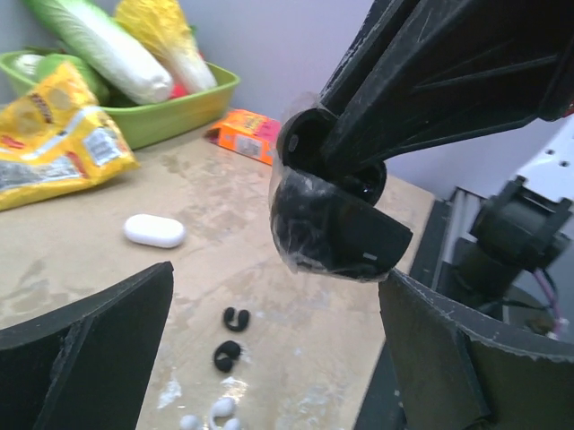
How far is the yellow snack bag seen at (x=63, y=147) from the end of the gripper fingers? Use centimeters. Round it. 44 centimetres.
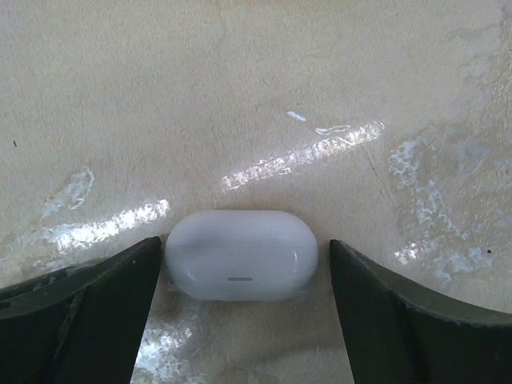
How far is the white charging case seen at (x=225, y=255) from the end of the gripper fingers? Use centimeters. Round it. 2 centimetres.
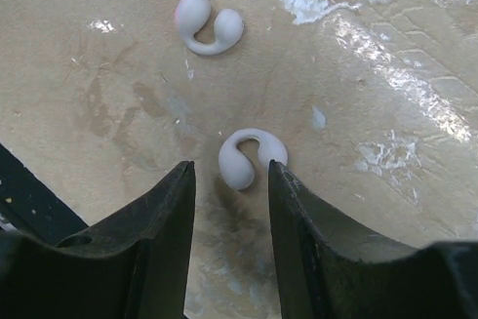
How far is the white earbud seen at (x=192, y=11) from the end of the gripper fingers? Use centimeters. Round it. 6 centimetres.
